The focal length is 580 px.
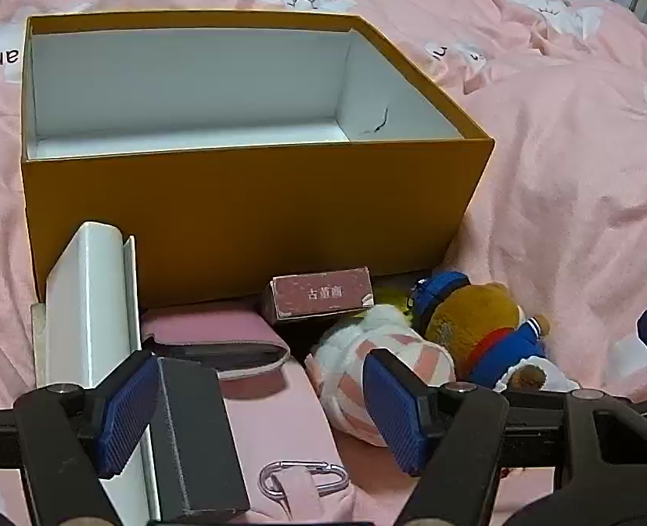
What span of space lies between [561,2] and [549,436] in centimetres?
102.2

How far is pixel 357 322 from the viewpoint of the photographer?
33.1 centimetres

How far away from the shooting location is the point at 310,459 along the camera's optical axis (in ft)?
0.939

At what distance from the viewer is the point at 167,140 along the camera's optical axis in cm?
50.0

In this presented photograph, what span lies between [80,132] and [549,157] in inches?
15.46

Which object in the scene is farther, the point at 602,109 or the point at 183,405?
the point at 602,109

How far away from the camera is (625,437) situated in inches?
3.38

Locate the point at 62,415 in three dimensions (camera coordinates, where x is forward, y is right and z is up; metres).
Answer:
(0.086, -0.042, -0.025)

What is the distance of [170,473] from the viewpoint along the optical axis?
0.225 metres

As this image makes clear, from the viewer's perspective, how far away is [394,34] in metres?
0.682

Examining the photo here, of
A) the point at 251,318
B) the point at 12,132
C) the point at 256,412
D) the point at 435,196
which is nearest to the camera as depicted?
the point at 256,412

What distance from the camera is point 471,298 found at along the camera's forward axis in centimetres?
37.0

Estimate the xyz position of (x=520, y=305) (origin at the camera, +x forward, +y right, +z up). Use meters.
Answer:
(0.392, 0.137, -0.031)

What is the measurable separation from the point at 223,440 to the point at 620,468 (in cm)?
19.9

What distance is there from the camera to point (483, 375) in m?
0.340

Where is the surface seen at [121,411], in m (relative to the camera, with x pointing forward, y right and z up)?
(0.101, -0.036, -0.028)

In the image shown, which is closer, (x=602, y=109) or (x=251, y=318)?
(x=251, y=318)

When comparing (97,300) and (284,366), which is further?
(284,366)

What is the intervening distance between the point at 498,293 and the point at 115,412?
1.035ft

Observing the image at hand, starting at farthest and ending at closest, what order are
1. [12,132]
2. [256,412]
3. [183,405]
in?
[12,132], [256,412], [183,405]

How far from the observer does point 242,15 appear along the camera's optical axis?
18.19 inches

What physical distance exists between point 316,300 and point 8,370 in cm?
18.0

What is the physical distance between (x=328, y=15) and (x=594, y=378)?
1.218ft
